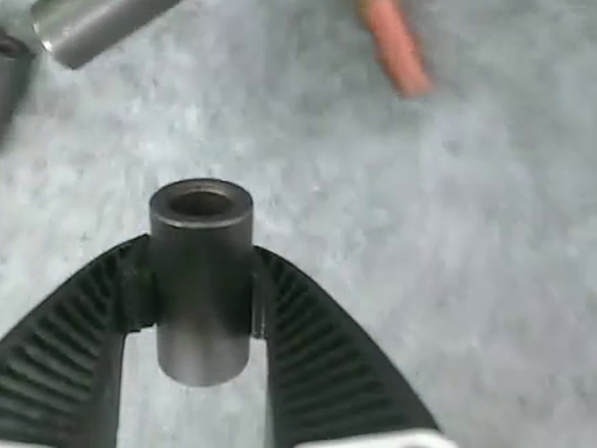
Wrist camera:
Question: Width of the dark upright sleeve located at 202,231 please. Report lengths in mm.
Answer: That'd be about 19 mm.

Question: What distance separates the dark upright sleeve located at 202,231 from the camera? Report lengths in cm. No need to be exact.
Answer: About 11 cm.

